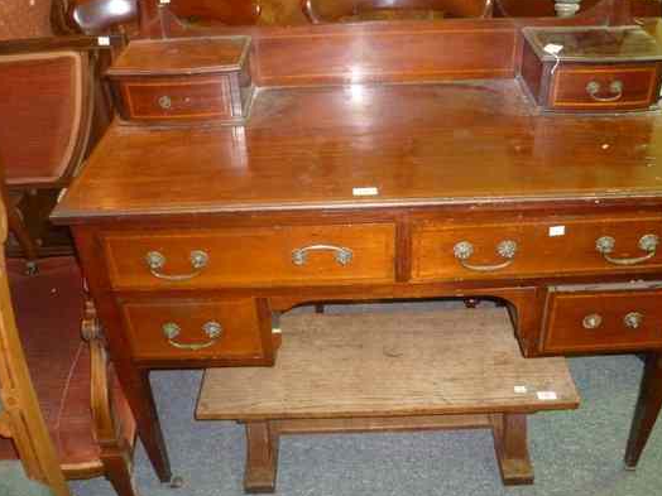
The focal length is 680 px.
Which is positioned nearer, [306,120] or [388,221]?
[388,221]

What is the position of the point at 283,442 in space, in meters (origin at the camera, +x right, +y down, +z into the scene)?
(-0.14, 0.59, 2.07)

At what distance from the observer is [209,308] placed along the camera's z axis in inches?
59.6

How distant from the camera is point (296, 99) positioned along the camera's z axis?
5.85ft

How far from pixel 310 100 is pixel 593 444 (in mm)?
1293

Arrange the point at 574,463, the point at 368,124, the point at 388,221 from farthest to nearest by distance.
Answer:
the point at 574,463 > the point at 368,124 > the point at 388,221

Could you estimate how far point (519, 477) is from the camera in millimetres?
1869

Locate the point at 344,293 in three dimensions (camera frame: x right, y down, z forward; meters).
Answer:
(0.03, 0.10, 1.50)

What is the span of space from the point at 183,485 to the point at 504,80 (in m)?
1.44

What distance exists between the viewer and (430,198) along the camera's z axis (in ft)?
4.40

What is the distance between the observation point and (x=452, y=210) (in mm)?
1348

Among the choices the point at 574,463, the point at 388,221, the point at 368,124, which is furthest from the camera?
the point at 574,463

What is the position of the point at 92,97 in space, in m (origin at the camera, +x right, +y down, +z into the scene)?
(-0.78, -0.49, 2.24)

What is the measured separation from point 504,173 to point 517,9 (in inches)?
44.7

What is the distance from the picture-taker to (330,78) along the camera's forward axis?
184 centimetres

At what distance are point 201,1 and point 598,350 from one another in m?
1.48

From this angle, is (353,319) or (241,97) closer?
(241,97)

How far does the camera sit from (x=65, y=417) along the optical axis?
1.52 m

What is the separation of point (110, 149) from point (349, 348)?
0.84 m

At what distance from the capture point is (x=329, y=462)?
78.7 inches

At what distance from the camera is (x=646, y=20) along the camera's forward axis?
2.15 meters

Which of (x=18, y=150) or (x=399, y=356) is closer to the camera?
(x=399, y=356)

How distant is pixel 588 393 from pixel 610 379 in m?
0.11
